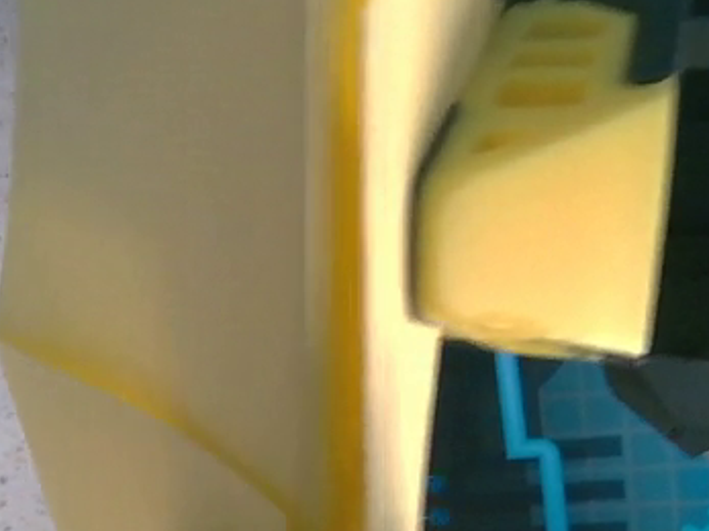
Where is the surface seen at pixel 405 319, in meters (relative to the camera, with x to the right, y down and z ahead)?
(0.005, 0.006, 0.087)

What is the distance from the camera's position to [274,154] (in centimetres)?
7.3

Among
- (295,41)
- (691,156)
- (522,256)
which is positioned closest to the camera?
(295,41)

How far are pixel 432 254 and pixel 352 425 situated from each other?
2.2cm

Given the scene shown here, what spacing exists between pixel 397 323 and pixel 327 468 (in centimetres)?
1.8

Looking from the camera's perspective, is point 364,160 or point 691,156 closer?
point 364,160

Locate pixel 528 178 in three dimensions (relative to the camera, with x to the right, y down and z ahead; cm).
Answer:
(1.9, -0.9, 8.9)

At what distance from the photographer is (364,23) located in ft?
0.228

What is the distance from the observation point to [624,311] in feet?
0.326

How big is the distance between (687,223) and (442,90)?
7.8cm

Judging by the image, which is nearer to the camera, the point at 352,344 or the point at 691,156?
the point at 352,344

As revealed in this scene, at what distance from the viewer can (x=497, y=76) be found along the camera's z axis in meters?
0.106

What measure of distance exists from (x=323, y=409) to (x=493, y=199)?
0.030 metres

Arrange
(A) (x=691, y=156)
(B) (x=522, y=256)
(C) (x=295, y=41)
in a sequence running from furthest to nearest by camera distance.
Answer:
(A) (x=691, y=156)
(B) (x=522, y=256)
(C) (x=295, y=41)

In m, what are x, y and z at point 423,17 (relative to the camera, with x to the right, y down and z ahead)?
(0.007, -0.026, 0.085)

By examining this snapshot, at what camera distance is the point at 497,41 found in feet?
0.381

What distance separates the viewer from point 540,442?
75.6 cm

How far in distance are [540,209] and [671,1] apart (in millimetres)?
51

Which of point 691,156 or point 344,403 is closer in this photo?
point 344,403

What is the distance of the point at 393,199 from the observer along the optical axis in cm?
7.9

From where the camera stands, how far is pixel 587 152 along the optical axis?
0.092 m

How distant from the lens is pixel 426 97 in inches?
3.47
